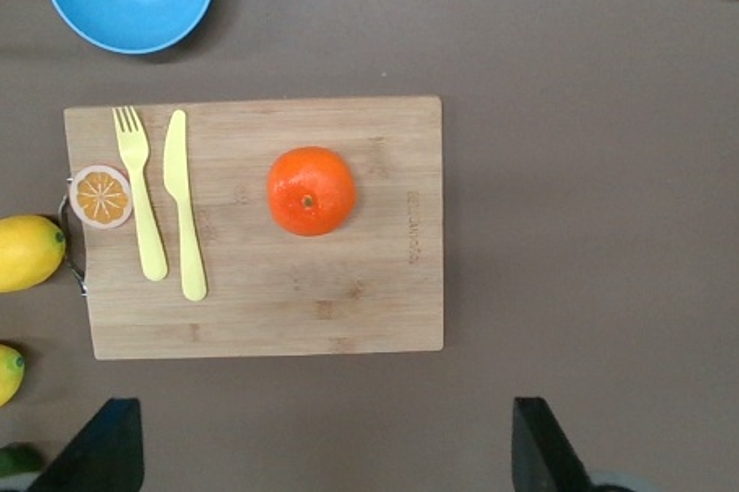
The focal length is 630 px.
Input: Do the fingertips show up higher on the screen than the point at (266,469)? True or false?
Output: True.
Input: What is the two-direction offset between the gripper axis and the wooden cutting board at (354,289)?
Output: In the gripper's own frame, pointing the fingers straight at the wooden cutting board at (354,289) calls for a shift of 3 mm left and 80 mm down.
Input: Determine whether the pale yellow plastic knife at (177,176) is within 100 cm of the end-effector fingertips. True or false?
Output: true
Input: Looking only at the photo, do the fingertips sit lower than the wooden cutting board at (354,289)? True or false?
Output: True.
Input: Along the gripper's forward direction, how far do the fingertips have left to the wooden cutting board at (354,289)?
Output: The wooden cutting board at (354,289) is 410 mm ahead.
